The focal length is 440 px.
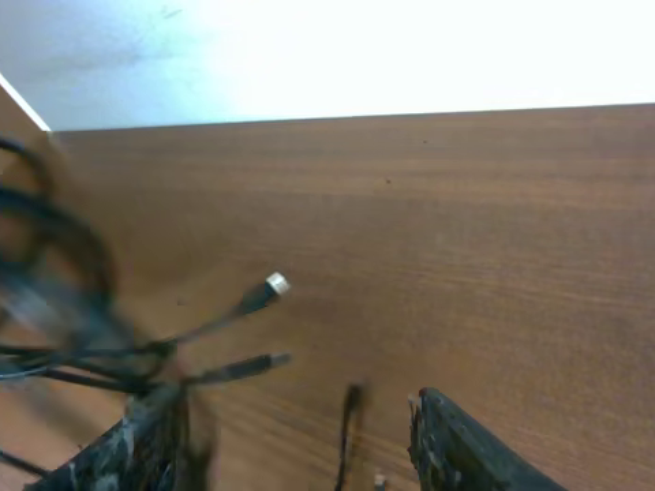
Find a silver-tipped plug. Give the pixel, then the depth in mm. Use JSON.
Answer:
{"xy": [274, 285], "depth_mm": 437}

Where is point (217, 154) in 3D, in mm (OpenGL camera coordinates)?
(-161, 132, -640)

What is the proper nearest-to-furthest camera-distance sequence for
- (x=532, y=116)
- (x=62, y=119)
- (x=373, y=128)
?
(x=532, y=116)
(x=373, y=128)
(x=62, y=119)

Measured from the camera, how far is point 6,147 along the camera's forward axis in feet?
2.854

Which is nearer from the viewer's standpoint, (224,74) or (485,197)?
(485,197)

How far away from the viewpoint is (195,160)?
2.135ft

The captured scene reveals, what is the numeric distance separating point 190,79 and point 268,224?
0.313 m

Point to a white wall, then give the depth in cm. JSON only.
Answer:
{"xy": [348, 55], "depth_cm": 53.3}

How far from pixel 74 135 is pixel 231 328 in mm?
691

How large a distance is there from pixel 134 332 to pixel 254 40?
1.275 ft

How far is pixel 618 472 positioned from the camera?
26.2cm

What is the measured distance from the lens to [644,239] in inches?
13.93

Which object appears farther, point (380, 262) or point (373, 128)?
point (373, 128)

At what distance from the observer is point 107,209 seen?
2.090ft

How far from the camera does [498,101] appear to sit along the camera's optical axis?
0.506m

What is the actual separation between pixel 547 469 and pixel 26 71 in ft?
3.272

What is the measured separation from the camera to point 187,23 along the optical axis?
23.02 inches

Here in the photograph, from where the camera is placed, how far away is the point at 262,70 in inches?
23.56

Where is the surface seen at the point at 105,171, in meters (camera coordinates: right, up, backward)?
(-0.371, 0.124, -0.720)
